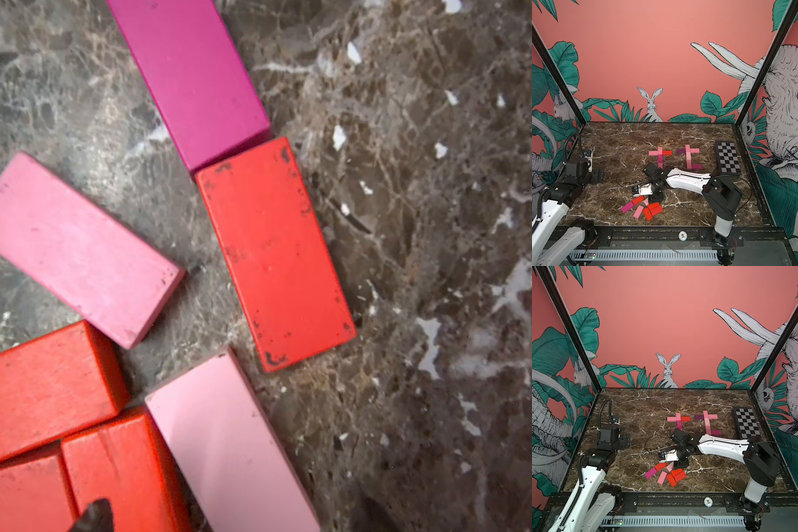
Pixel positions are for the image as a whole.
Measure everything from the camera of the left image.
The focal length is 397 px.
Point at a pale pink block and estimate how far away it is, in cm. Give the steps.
Position in the image: (231, 467)
Opposite edges: (189, 488), (277, 441)
Span in pixels = sqrt((277 - 189)**2 + (488 - 441)**2) = 100 px
True span ~ 3.0 cm
Distance from the camera = focal length * true span / span in pixels = 397 * 3.0 / 100 = 11.9 cm
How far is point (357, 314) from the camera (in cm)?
13.4
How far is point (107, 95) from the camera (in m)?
0.134
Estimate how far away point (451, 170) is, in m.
0.132
